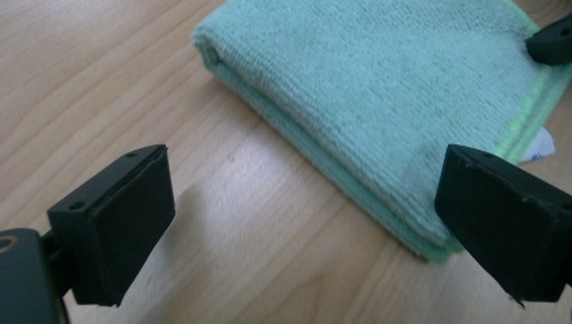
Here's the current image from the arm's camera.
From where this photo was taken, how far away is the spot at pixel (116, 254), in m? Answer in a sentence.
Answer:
The range from the camera to the spot at pixel (116, 254) is 0.065 m.
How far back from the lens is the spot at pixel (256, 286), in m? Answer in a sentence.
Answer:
The spot at pixel (256, 286) lies at roughly 0.099 m from the camera.
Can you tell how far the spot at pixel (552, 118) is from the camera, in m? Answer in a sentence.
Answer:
In camera coordinates, the spot at pixel (552, 118) has a depth of 0.132 m.
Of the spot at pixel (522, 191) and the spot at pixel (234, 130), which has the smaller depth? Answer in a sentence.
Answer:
Depth-wise, of the spot at pixel (522, 191) and the spot at pixel (234, 130), the nearer is the spot at pixel (522, 191).
